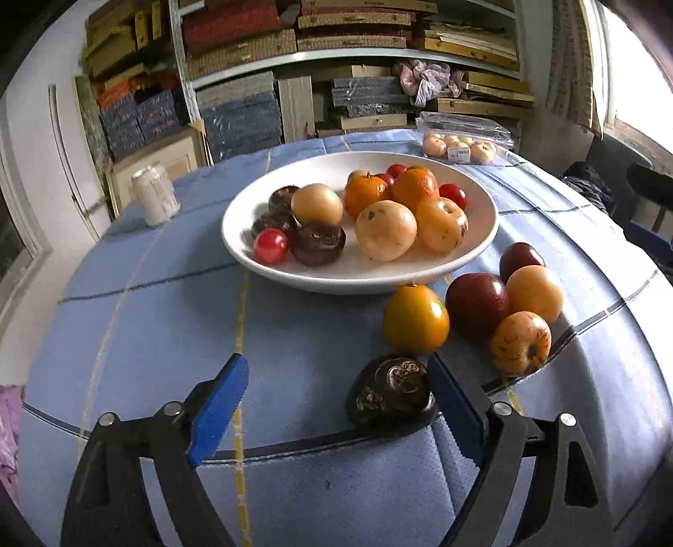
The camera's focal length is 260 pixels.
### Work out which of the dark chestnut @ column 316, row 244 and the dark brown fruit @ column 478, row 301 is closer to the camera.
the dark brown fruit

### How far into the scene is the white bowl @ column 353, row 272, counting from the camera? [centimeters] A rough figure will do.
19 centimeters

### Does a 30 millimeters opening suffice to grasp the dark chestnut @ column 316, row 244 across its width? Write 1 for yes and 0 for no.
0

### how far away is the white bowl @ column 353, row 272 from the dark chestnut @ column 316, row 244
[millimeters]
34 millimeters

